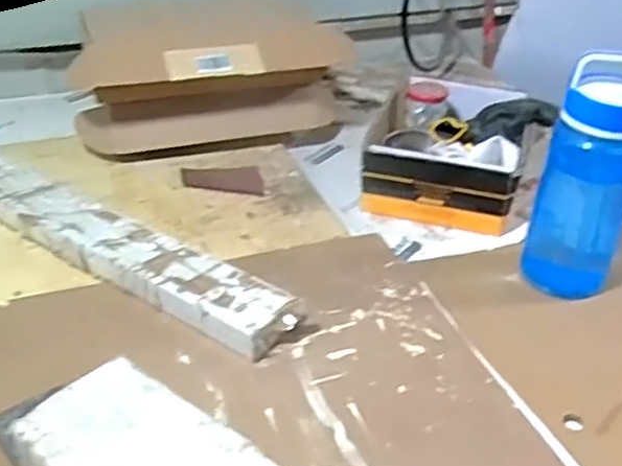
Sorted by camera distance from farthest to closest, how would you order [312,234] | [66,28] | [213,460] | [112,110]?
[66,28], [112,110], [312,234], [213,460]

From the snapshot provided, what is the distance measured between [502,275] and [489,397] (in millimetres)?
270

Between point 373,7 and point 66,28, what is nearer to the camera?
point 66,28

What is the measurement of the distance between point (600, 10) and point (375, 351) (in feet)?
3.258

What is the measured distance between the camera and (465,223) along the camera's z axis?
39.22 inches

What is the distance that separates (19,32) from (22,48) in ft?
0.094

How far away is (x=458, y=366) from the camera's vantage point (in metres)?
0.744

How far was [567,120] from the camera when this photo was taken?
0.779 metres

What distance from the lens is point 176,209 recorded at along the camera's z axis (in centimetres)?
100.4

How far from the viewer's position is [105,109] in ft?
3.561

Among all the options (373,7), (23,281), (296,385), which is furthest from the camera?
(373,7)

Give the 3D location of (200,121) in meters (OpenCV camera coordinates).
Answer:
(-0.178, -0.179, 1.148)

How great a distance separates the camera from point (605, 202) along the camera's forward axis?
0.824 metres

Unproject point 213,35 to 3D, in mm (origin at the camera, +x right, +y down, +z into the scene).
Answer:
(-161, -328, 1182)

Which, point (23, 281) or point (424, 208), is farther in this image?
point (424, 208)

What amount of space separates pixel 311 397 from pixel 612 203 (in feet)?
1.353

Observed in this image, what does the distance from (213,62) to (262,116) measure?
146 mm

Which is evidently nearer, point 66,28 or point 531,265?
point 531,265

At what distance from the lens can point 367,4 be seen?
4.899 ft

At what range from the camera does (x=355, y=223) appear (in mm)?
1009

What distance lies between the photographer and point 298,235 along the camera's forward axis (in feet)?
3.140

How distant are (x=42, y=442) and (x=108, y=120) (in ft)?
2.252

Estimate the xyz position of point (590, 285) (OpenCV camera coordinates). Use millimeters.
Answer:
(345, 65, 891)
